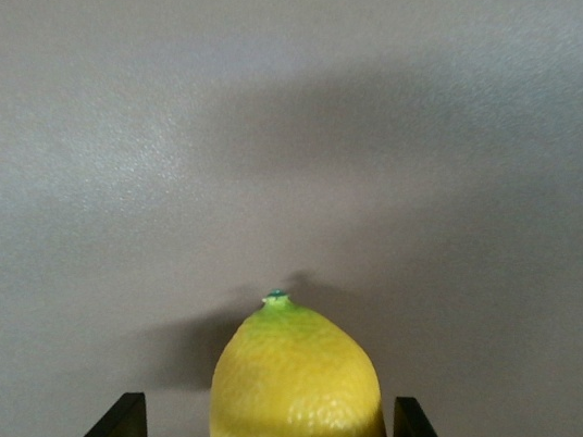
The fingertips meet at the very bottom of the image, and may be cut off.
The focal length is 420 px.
What's the spacing between the jaw tips and the lemon? Report lengths in centimeters.
Approx. 4.9 centimeters.
